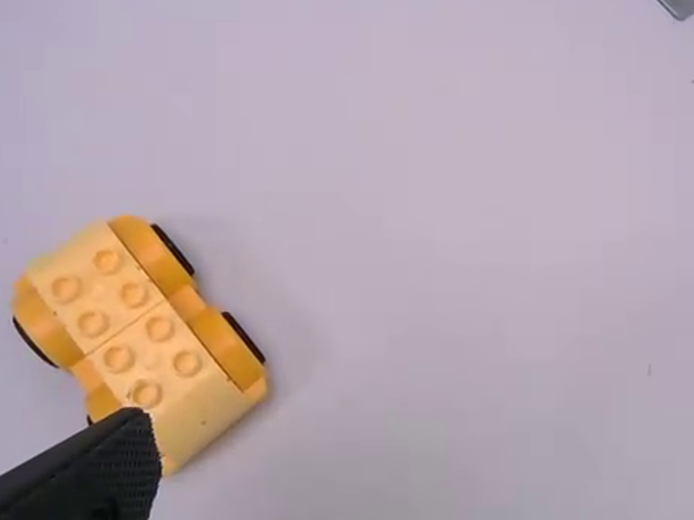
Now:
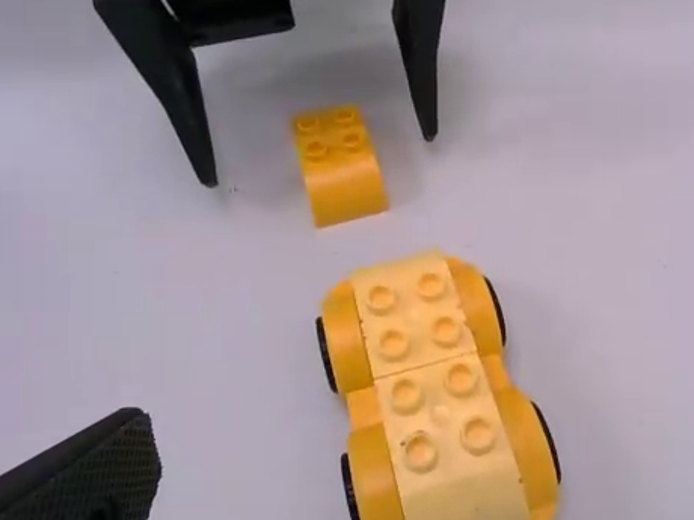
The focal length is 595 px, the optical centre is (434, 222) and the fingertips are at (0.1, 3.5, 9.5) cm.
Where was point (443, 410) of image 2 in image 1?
[152, 356]
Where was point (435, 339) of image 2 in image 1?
[126, 305]
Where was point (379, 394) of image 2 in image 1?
[95, 365]
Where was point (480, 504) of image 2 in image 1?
[204, 406]
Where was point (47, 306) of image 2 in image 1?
out of view
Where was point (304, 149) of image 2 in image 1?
out of view
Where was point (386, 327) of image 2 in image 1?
[80, 311]
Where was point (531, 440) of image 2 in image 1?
[229, 344]
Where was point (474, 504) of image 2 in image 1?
[200, 408]
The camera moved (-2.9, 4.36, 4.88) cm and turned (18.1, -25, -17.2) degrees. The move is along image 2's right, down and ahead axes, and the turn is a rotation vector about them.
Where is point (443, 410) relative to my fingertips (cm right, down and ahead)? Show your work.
Match in image 1: (152, 356)
Lens distortion: small
Without the rotation = (152, 356) rotated by (-18.1, 25, 17.2) degrees = (361, 491)
Shift in x = 361 - 443 = -82 px
Pixels from centre = 361 - 434 = -73 px
Depth = (focal length * move right - pixels from centre * move ahead) / shift = (595 * (-2.9) - (-73) * 4.88) / (-82) = (-1725.5 - (-356.24)) / (-82) = -1369.26 / (-82) = 16.7 cm
Right of the camera = (x - centre x) * depth / focal length = (443 - 434) * 16.7 / 595 = 0.3 cm
Down from the camera = (y - centre y) * depth / focal length = (410 - 222) * 16.7 / 595 = 5.3 cm
Offset = (right, down, depth) - fingertips = (0.3, 5.3, 16.7) - (0.1, 3.5, 9.5) = (0.2, 1.8, 7.2) cm
Between the fingers? no
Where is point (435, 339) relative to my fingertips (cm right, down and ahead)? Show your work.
Match in image 1: (126, 305)
Lens distortion: small
Without the rotation = (126, 305) rotated by (-18.1, 25, 17.2) degrees = (360, 432)
Shift in y = 432 - 339 = 93 px
Pixels from centre = 432 - 222 = 210 px
Depth = (focal length * move down - pixels from centre * move ahead) / shift = (595 * 4.36 - 210 * 4.88) / 93 = (2594.2 - 1024.8) / 93 = 1569.4 / 93 = 16.9 cm
Right of the camera = (x - centre x) * depth / focal length = (435 - 434) * 16.9 / 595 = 0.0 cm
Down from the camera = (y - centre y) * depth / focal length = (339 - 222) * 16.9 / 595 = 3.3 cm
Offset = (right, down, depth) - fingertips = (0.0, 3.3, 16.9) - (0.1, 3.5, 9.5) = (-0.1, -0.2, 7.4) cm
Between the fingers? no
